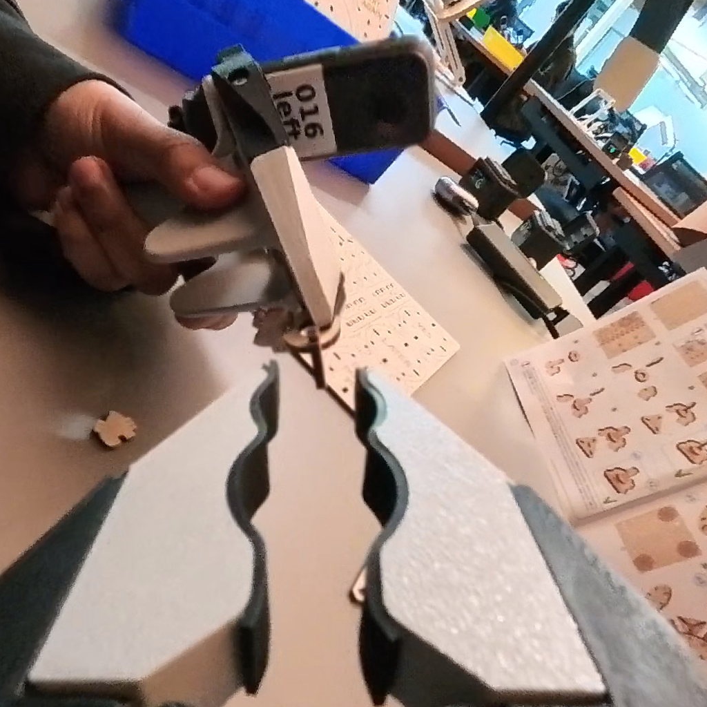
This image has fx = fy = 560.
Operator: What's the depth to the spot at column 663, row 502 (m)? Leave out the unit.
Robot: 0.370
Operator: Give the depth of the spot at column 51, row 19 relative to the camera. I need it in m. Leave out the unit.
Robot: 0.429
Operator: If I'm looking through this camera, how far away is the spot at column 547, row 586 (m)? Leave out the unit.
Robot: 0.074
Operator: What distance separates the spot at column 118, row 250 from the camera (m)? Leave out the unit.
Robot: 0.224
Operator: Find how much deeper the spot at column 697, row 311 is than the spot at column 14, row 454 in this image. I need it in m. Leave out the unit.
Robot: 0.269
